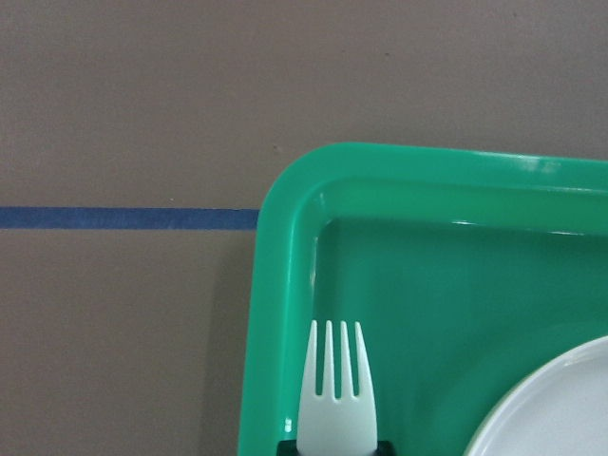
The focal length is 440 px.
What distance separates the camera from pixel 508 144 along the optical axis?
0.688 feet

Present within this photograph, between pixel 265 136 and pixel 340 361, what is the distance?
4.22 inches

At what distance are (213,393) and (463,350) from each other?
0.109 metres

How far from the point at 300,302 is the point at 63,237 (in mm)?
110

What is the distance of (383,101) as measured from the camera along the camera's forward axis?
0.211m

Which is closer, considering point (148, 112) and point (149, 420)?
point (149, 420)

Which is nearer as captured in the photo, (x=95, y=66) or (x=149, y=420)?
(x=149, y=420)

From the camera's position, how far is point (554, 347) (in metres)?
0.194

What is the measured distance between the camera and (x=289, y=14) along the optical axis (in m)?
0.217

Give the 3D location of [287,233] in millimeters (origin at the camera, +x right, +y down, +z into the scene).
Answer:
(-7, 1, 169)

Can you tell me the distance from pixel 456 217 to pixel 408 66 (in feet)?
0.253

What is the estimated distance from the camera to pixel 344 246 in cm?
19.7

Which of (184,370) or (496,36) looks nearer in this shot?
(184,370)

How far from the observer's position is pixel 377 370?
0.189 meters

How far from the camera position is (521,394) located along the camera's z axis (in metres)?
0.179

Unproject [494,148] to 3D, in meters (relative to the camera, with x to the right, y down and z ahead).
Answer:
(0.090, -0.039, 0.209)

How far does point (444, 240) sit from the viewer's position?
0.199 meters

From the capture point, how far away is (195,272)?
196 millimetres

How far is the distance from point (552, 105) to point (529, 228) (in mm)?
63

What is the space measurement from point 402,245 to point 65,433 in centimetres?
16.5

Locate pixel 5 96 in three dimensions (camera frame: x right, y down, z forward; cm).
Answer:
(-14.0, -6.3, 20.6)
